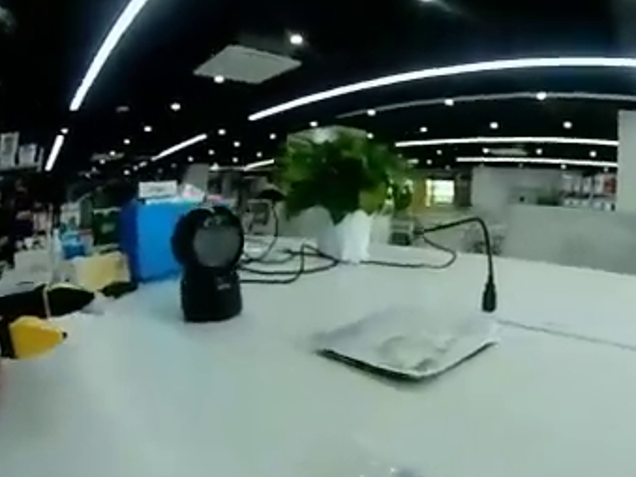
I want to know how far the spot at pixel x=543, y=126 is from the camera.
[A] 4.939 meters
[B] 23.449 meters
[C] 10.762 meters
[A] 4.939 meters

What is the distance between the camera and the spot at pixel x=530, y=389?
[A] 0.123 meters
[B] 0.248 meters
[B] 0.248 meters

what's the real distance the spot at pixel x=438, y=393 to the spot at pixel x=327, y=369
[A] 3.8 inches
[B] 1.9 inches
[A] 3.8 inches

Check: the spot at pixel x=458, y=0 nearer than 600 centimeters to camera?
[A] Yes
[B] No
[A] Yes

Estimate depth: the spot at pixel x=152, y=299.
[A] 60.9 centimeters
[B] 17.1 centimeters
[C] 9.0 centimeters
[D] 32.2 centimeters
[A] 60.9 centimeters

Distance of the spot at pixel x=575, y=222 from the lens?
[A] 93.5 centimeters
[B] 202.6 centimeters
[A] 93.5 centimeters

